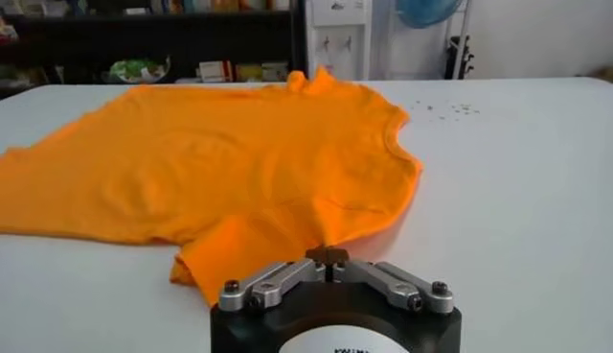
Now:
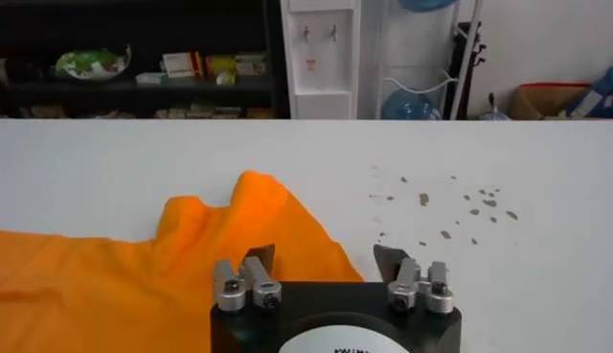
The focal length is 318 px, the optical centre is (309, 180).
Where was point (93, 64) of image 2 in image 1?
[142, 70]
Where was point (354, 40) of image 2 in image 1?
[366, 49]
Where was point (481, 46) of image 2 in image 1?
[470, 56]
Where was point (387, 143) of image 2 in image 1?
[405, 89]
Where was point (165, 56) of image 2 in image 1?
[201, 63]
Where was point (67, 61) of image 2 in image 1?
[119, 68]
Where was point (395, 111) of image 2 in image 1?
hidden
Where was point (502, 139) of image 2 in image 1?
[474, 87]
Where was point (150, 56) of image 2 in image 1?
[187, 64]
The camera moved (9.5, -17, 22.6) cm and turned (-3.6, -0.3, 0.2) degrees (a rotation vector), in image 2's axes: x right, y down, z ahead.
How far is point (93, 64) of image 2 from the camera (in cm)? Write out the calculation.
Match in image 1: (142, 70)
Lens distortion: small
With the camera's turn undone = (142, 70) rotated by (3.6, 0.3, -0.2) degrees = (140, 48)
Disparity in x = 140 - 93 = 47 px
Pixels from centre = 140 - 309 = -169 px
Depth = (focal length * move right - pixels from centre * move ahead) / disparity = (318 * 9.5 - (-169) * 22.6) / 47 = (3021 - (-3819.4)) / 47 = 6840.4 / 47 = 145.5 cm
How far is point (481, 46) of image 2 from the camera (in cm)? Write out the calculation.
Match in image 1: (470, 56)
Lens distortion: small
With the camera's turn undone = (470, 56) rotated by (3.6, 0.3, -0.2) degrees = (476, 31)
Disparity in y = 31 - 46 = -15 px
Pixels from centre = 31 - 180 = -149 px
Depth = (focal length * move down - pixels from centre * move ahead) / disparity = (318 * (-17) - (-149) * 22.6) / (-15) = (-5406 - (-3367.4)) / (-15) = -2038.6 / (-15) = 135.9 cm
